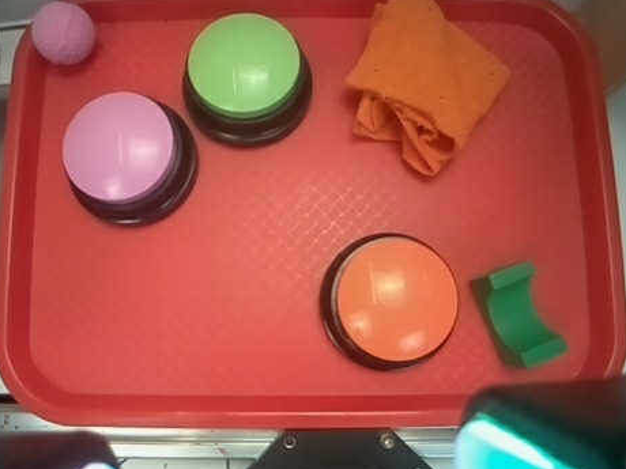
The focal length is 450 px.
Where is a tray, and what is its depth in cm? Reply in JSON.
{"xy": [238, 386], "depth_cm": 29.3}
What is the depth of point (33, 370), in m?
0.290
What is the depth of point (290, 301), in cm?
29.9
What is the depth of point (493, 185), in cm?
30.7
